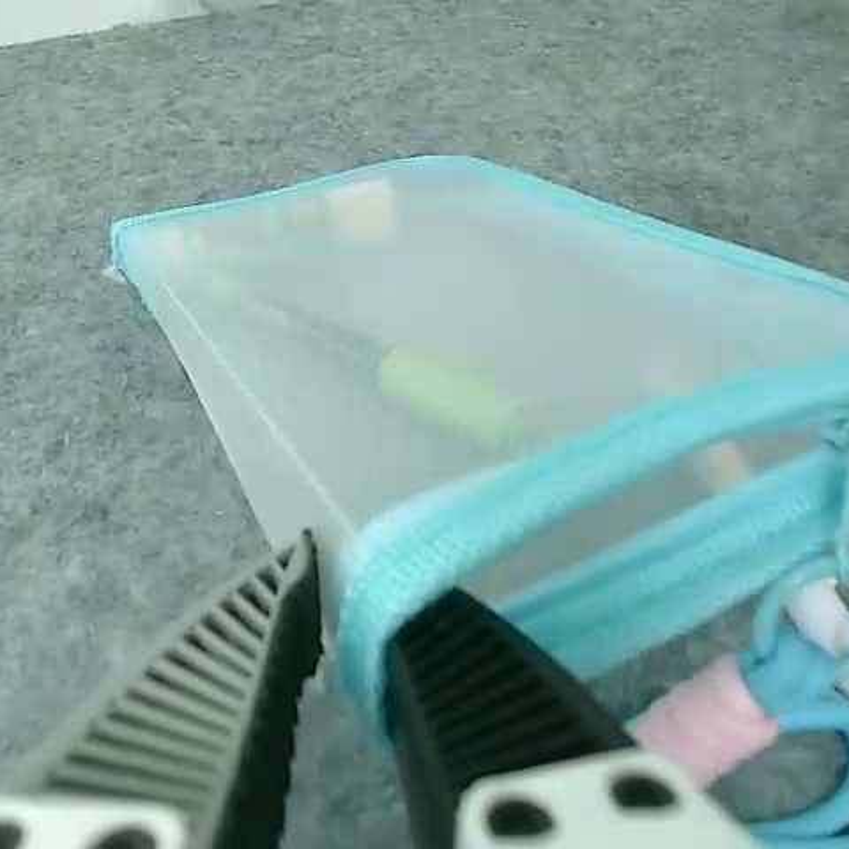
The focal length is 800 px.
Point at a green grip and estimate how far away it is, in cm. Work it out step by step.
Pixel: (446, 391)
Edges: (382, 364), (520, 425)
Apparent span = √((520 - 382)² + (425 - 364)²) = 151 px
Physical span ≈ 3.9 cm
Distance from the camera = focal length × physical span / apparent span = 800 × 3.9 / 151 = 20.7 cm
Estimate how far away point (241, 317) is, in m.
0.22
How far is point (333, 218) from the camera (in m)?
0.27
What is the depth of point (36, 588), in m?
0.21
